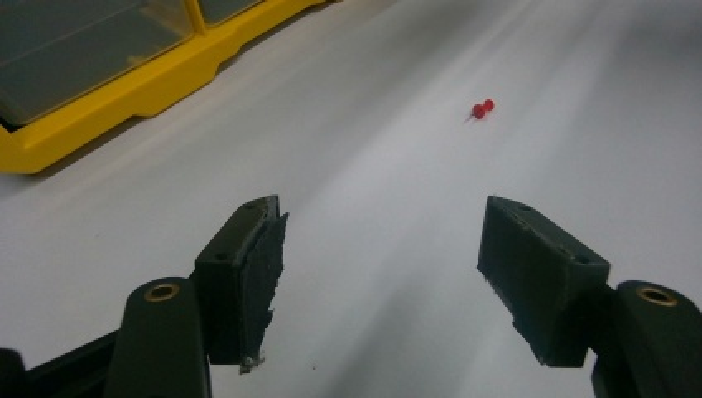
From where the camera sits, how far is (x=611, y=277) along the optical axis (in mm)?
170

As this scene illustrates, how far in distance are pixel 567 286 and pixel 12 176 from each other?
0.271 meters

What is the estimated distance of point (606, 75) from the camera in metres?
0.258

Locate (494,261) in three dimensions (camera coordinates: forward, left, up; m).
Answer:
(0.094, -0.037, -0.016)

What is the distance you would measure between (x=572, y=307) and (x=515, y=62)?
0.245 m

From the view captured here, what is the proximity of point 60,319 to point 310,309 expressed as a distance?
0.362 feet

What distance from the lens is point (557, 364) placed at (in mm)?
73

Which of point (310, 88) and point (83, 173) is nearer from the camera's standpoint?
point (83, 173)

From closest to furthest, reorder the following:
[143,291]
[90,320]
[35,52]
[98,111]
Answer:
[143,291] < [90,320] < [35,52] < [98,111]

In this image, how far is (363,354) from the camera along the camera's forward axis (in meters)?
0.151

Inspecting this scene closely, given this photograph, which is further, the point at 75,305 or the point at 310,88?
the point at 310,88

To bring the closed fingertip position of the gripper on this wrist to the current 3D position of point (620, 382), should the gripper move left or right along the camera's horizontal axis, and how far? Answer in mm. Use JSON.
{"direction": "right", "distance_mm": 35}

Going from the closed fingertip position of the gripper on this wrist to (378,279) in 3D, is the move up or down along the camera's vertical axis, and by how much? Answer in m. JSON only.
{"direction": "down", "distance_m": 0.030}

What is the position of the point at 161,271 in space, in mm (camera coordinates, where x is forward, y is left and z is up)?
(171, 91, -34)

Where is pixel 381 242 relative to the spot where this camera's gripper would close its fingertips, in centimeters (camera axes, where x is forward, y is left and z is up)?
(6.7, -0.6, -1.4)

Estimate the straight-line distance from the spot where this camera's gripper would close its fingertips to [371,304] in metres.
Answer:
0.064

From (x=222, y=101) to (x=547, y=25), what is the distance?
26.5cm

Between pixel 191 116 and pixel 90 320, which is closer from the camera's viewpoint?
pixel 90 320

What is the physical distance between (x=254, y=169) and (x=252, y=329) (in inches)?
5.64

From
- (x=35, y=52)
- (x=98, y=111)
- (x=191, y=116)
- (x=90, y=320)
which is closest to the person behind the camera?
(x=90, y=320)

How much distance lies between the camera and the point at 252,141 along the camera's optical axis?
0.718 feet

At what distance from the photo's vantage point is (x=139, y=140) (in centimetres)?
21.9

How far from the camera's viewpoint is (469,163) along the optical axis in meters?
0.210

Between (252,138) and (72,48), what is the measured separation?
0.336 feet

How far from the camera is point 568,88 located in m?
0.249

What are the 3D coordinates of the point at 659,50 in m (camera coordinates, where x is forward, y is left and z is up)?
(0.275, -0.238, 0.114)

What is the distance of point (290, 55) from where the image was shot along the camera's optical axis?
268 mm
